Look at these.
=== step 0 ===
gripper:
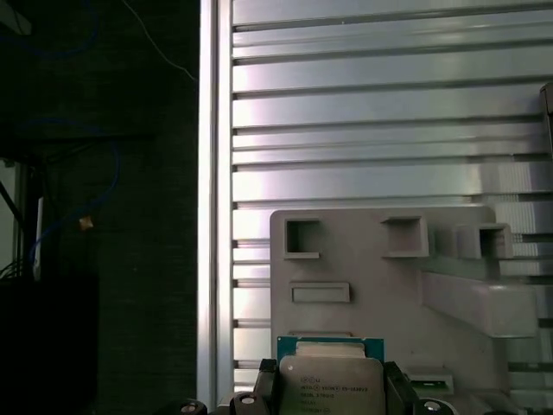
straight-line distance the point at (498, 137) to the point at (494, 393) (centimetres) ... 24.6
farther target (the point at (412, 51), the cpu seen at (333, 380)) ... point at (412, 51)
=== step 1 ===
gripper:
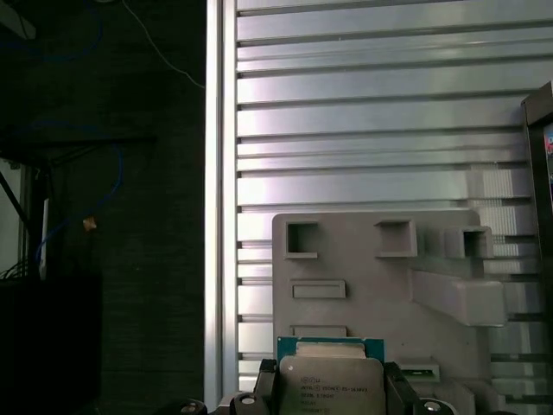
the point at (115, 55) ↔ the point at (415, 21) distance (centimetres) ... 134.2
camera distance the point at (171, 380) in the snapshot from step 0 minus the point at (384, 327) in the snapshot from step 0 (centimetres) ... 88.1
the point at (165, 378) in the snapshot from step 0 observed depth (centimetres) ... 121.6
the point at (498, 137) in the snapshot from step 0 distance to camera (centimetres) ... 34.0
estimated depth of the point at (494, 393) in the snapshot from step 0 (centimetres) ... 31.3
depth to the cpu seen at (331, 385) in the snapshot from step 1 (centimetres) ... 13.8
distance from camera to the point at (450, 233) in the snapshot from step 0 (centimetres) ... 33.6
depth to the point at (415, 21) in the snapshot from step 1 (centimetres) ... 39.4
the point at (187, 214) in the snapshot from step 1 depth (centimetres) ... 128.7
